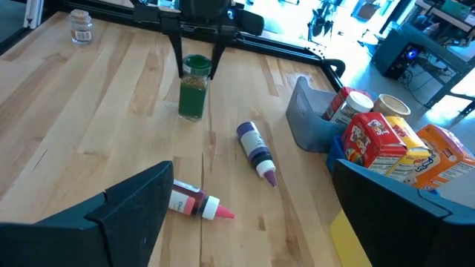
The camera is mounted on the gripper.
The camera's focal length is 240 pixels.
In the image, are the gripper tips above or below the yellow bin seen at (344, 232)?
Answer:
above
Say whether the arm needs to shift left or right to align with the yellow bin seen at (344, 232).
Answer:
right
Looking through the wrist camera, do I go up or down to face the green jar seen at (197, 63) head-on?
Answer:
up
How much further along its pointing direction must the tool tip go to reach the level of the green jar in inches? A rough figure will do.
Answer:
11
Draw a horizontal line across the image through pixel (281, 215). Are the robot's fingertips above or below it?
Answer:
above
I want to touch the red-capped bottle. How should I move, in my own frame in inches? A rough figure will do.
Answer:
left 3 / down 5 / forward 6
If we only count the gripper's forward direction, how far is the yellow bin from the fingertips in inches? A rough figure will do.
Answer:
6
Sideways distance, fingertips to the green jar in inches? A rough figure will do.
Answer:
left 3
